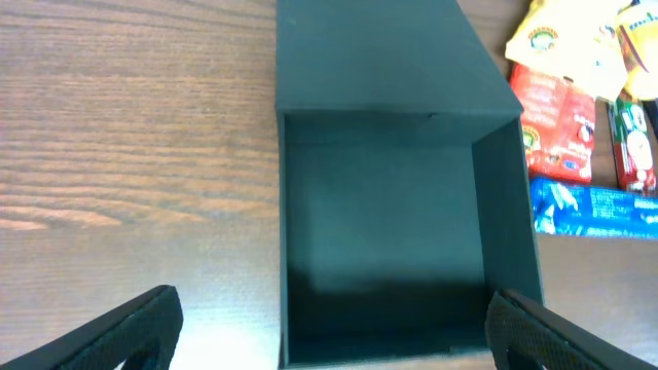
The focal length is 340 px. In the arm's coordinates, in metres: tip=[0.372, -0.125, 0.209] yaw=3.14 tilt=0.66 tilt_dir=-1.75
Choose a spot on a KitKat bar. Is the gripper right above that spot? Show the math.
KitKat bar: at (631, 147)
Spot straight below the gripper: (297, 267)
Error right in the image ≈ 0.345 m
Error up in the image ≈ 0.123 m
Image right, in the arm's axes = (cos(yaw), sin(yaw)) = (cos(3.14), sin(3.14)) = (-1.000, 0.002)
Image up, in the arm's axes = (-sin(yaw), cos(yaw)) = (-0.002, -1.000)
Move = error right × image right + error up × image up = 0.345 × (-1.000, 0.002) + 0.123 × (-0.002, -1.000) = (-0.345, -0.122) m
Target = tip + move = (0.372, -0.125) + (-0.345, -0.122) = (0.027, -0.247) m
Distance to move = √((-0.345)² + (-0.122)²) = 0.366 m
Lined up (within 0.02 m)? 0.366 ≥ 0.02, so no
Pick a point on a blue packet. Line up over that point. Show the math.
Blue packet: at (577, 210)
Spot straight below the gripper: (297, 267)
Error right in the image ≈ 0.256 m
Error up in the image ≈ 0.052 m
Image right, in the arm's axes = (cos(yaw), sin(yaw)) = (cos(3.14), sin(3.14)) = (-1.000, 0.002)
Image up, in the arm's axes = (-sin(yaw), cos(yaw)) = (-0.002, -1.000)
Move = error right × image right + error up × image up = 0.256 × (-1.000, 0.002) + 0.052 × (-0.002, -1.000) = (-0.256, -0.051) m
Target = tip + move = (0.372, -0.125) + (-0.256, -0.051) = (0.116, -0.176) m
Distance to move = √((-0.256)² + (-0.051)²) = 0.261 m
Already lined up (within 0.02 m)? 0.261 ≥ 0.02, so no
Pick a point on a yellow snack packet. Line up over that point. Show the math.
Yellow snack packet: at (562, 42)
Spot straight below the gripper: (297, 267)
Error right in the image ≈ 0.254 m
Error up in the image ≈ 0.217 m
Image right, in the arm's axes = (cos(yaw), sin(yaw)) = (cos(3.14), sin(3.14)) = (-1.000, 0.002)
Image up, in the arm's axes = (-sin(yaw), cos(yaw)) = (-0.002, -1.000)
Move = error right × image right + error up × image up = 0.254 × (-1.000, 0.002) + 0.217 × (-0.002, -1.000) = (-0.254, -0.216) m
Target = tip + move = (0.372, -0.125) + (-0.254, -0.216) = (0.118, -0.341) m
Distance to move = √((-0.254)² + (-0.216)²) = 0.333 m
Already lined up (within 0.02 m)? 0.333 ≥ 0.02, so no
